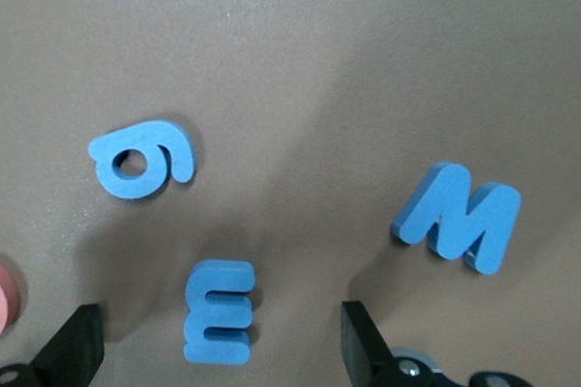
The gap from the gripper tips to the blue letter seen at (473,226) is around 9.9 centimetres.
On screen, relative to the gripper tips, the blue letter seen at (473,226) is higher.
